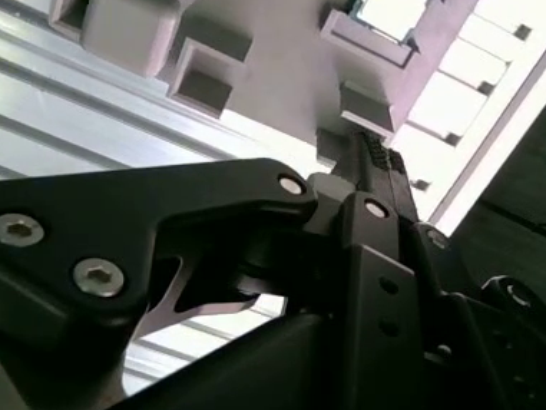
Need depth of pixel (442,121) from the camera. In cm, please.
Answer:
about 36.5 cm
how far away is pixel (254,33) from the camera in this shot
In cm, please.
Answer:
about 34.0 cm
Which of pixel (89,389) or pixel (417,124) is the shorter distance from the camera?
Answer:
pixel (89,389)
What distance separates pixel (462,314) from the camera (cm)?
Answer:
about 9.6 cm
depth of pixel (227,402)
In cm, please.
Answer:
about 6.9 cm
What is the distance between the camera and pixel (89,202) (cm)?
Answer:
about 8.8 cm
How far off is pixel (417,124) from pixel (89,202) (cm)?
Answer:
about 31.1 cm
